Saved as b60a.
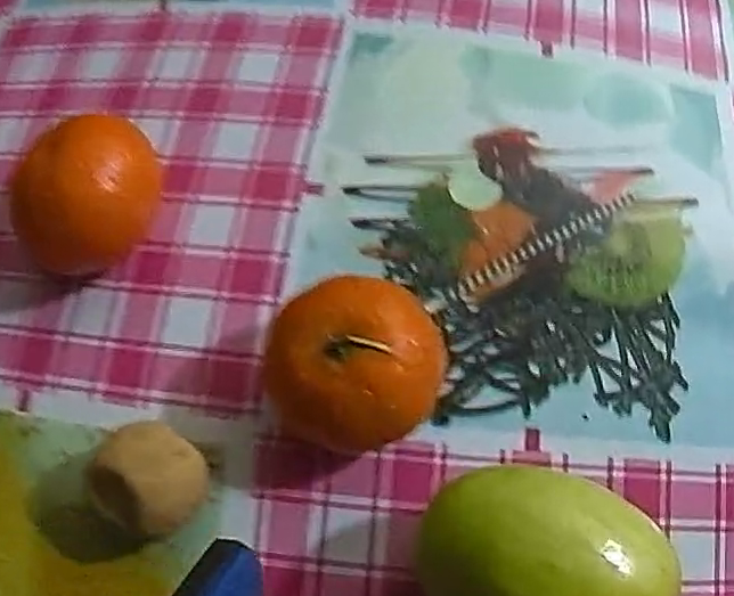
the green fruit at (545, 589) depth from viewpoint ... 10.7 centimetres
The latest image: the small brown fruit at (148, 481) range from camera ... 13.0 centimetres
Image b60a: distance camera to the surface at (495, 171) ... 18.3 centimetres
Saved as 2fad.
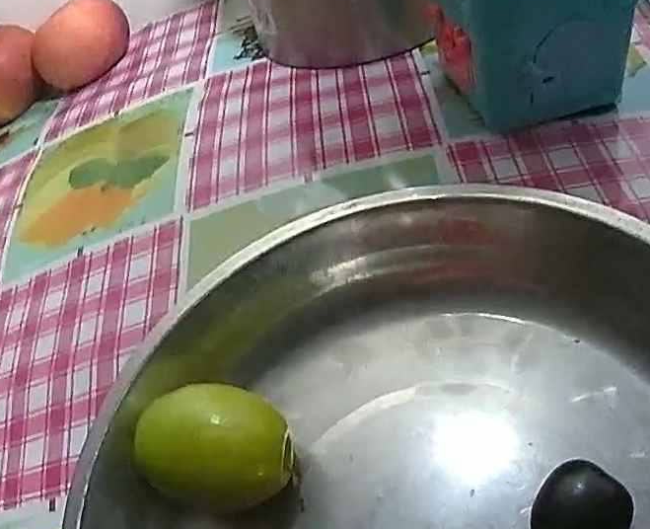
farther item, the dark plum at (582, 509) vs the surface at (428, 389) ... the surface at (428, 389)
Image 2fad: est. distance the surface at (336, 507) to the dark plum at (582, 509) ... 7.9 centimetres
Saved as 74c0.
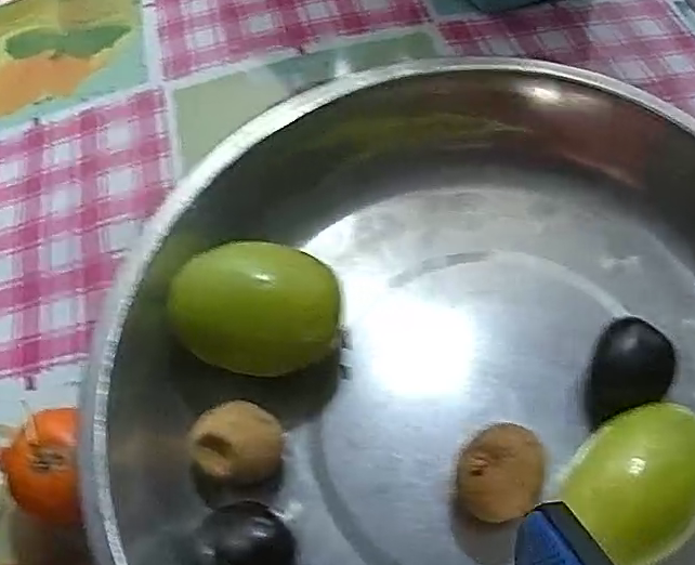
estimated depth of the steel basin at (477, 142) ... 23.1 centimetres
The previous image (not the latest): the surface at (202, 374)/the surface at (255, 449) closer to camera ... the surface at (255, 449)
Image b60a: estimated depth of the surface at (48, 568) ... 14.3 centimetres
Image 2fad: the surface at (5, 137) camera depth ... 42.7 centimetres
